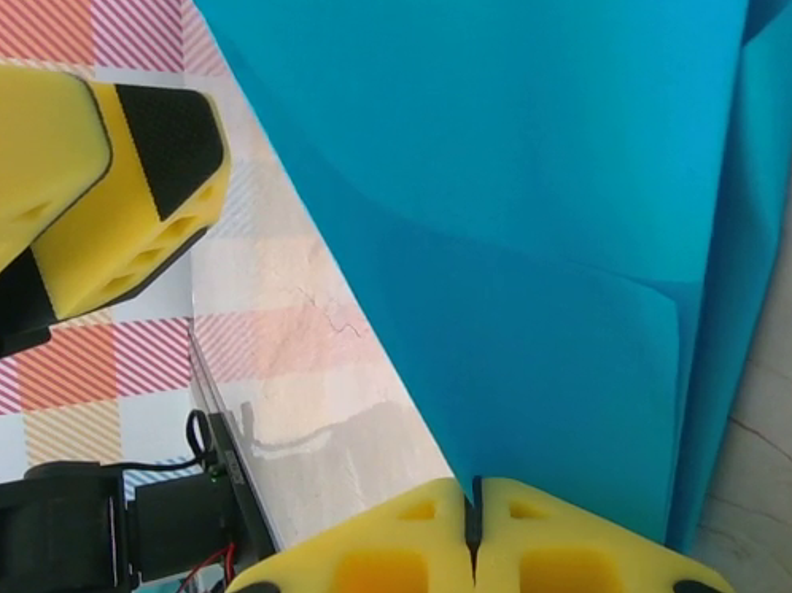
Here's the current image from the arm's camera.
the blue paper at (492,80) in-plane end effector correction: Right by 0 cm, up by 6 cm.
the blue paper at (492,80) depth from viewpoint: 9 cm.
